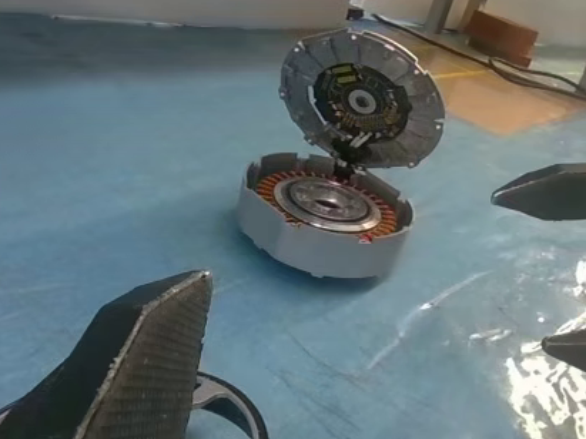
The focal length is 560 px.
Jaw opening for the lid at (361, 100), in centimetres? Around 9.3 cm
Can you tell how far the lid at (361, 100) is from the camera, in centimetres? Around 30.3 cm
